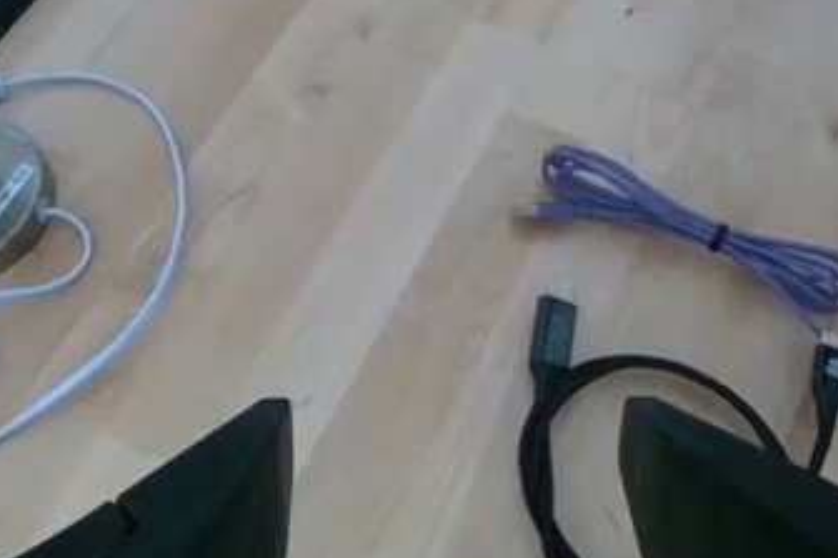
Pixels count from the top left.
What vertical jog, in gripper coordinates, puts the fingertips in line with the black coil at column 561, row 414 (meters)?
Down 0.128 m.
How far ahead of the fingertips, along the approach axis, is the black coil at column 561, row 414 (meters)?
0.234 m.
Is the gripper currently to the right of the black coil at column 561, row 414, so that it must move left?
No.
